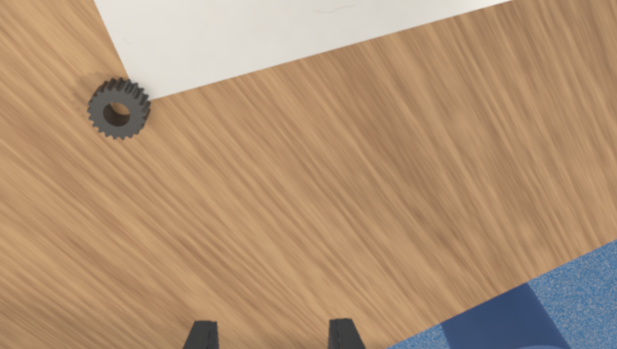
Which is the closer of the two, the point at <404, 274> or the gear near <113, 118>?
The gear near <113, 118> is nearer the lens.

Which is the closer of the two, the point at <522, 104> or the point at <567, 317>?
The point at <522, 104> is nearer the lens.

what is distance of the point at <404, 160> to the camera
It's 12.4 inches away.

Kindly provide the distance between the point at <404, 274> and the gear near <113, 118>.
The distance is about 9.1 inches.

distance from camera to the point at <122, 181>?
It's 12.0 inches away.

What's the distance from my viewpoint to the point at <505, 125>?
The camera is 12.2 inches from the point at <505, 125>.

